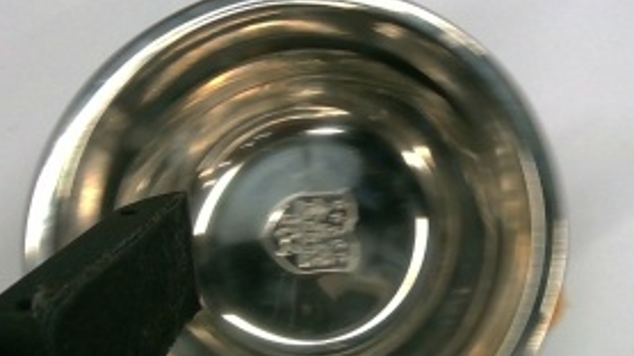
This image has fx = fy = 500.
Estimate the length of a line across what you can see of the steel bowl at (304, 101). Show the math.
Real size ≈ 13.9 cm
Edges: (28, 216), (562, 216)
Size in pixels = 562 - 28 = 534 px
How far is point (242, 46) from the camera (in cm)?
15.3
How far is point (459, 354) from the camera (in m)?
0.135
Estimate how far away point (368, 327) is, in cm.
16.6
